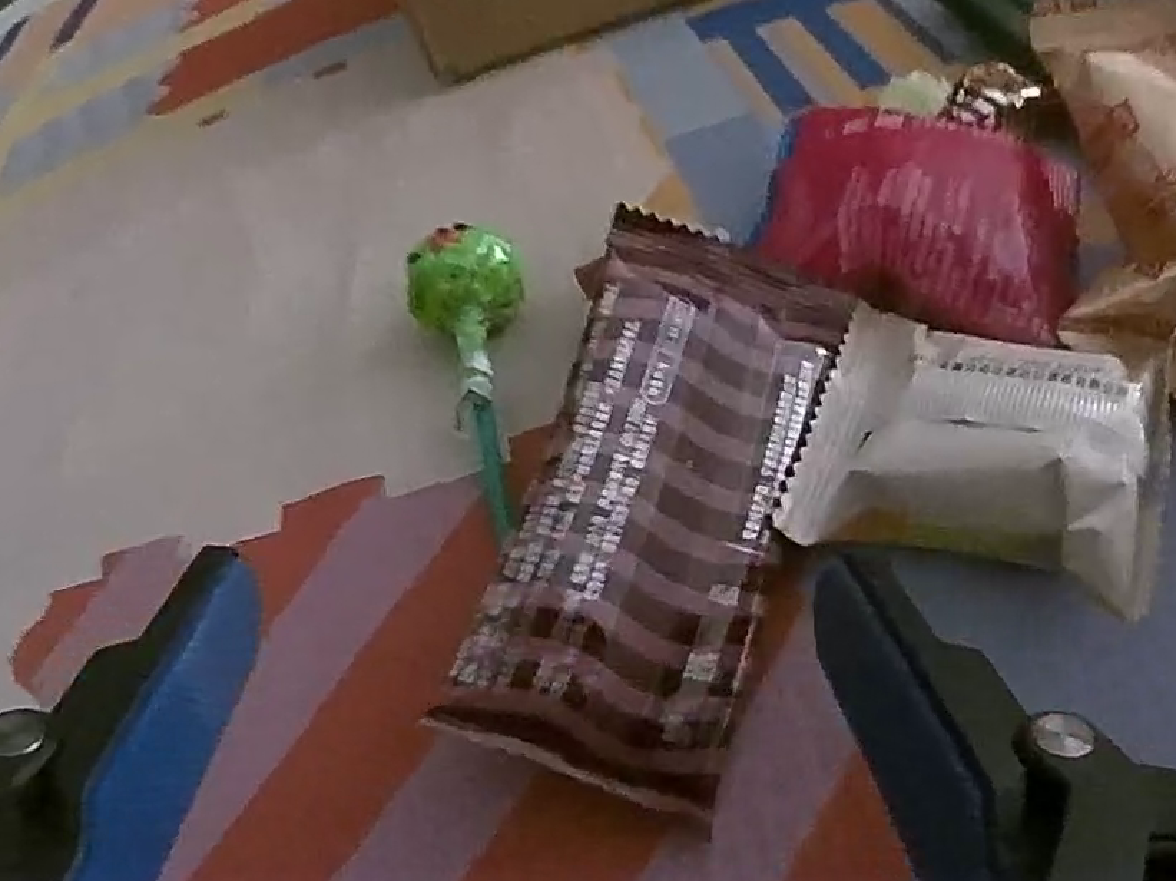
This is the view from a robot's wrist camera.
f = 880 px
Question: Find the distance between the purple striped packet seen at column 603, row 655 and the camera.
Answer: approx. 12.1 centimeters

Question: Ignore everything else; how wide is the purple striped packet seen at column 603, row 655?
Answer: approx. 3.8 centimeters

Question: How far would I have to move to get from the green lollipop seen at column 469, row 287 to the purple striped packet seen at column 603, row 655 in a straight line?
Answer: approx. 8.4 centimeters

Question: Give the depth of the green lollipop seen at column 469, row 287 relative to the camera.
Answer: approx. 17.9 centimeters

